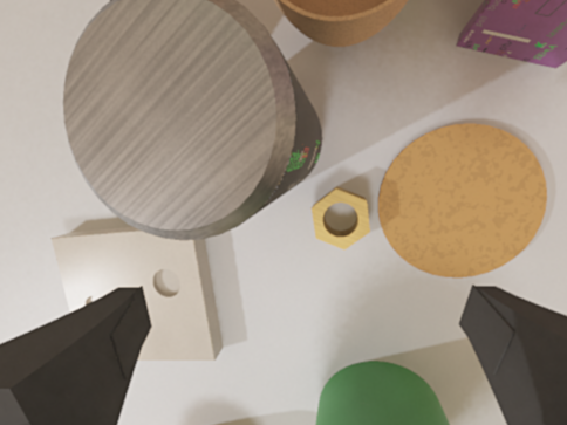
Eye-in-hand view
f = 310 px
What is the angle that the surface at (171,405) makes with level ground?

0°

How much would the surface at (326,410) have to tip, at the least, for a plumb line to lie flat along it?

3°

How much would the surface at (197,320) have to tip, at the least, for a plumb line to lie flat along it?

90°

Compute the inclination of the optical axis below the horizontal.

75°

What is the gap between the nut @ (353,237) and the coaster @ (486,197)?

0.007 m

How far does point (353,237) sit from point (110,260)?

0.165 m

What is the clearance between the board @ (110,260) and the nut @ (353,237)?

0.078 m

